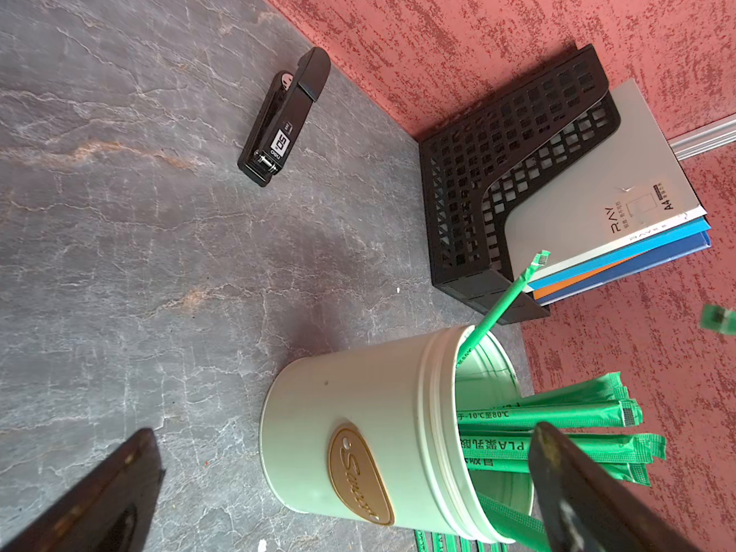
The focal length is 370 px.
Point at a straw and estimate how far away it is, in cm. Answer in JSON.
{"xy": [500, 308], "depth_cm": 22.1}
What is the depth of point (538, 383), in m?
0.795
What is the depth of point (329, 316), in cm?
36.3
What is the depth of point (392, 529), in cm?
34.4
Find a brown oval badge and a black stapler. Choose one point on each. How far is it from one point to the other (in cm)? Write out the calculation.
Brown oval badge: pixel (357, 482), depth ≈ 21.2 cm
Black stapler: pixel (294, 91), depth ≈ 35.2 cm
Gap across the image ≈ 26.4 cm
Depth gap = 35.2 − 21.2 = 14.0 cm
Straight-line distance = √(gap across the image² + depth gap²) = √(26.4² + 14.0²) = 29.9 cm
